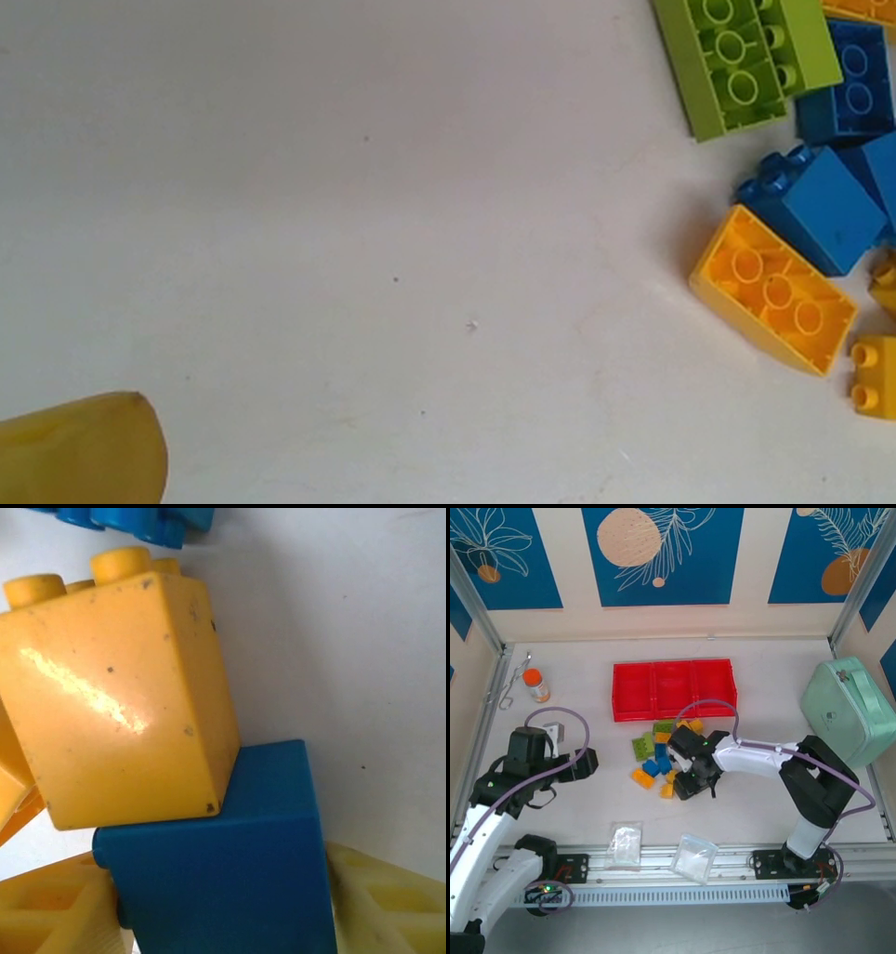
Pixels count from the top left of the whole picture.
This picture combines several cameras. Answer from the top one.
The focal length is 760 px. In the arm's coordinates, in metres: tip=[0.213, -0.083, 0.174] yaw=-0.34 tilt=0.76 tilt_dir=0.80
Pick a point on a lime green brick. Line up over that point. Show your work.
Lime green brick: at (729, 47)
Where the gripper would land: (352, 366)
Offset right in the picture ≈ 0.135 m
Offset up in the picture ≈ 0.116 m
Picture right, in the arm's axes = (cos(yaw), sin(yaw)) = (cos(-0.34), sin(-0.34)) = (0.943, -0.333)
Picture up, in the arm's axes = (-sin(yaw), cos(yaw)) = (0.333, 0.943)
Move = offset right × picture right + offset up × picture up = 0.135 × (0.943, -0.333) + 0.116 × (0.333, 0.943) = (0.166, 0.064) m
Target = tip + move = (0.213, -0.083) + (0.166, 0.064) = (0.379, -0.019) m
Length of the move = √(0.166² + 0.064²) = 0.178 m
Lined up before the move (within 0.02 m)? 0.178 ≥ 0.02, so no
